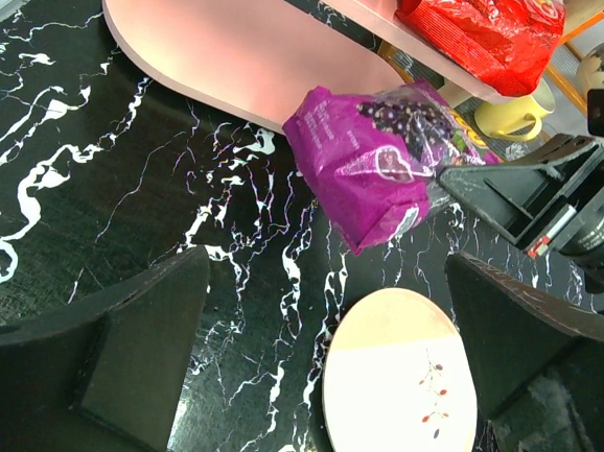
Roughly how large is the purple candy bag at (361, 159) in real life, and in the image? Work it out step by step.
Real size ≈ 13.9 cm
Endpoints: (313, 190), (447, 104)
Apparent size = √((447 - 313)² + (190 - 104)²) = 159 px
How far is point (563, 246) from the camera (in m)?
0.33
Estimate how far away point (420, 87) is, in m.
0.37
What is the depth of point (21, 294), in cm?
27.9
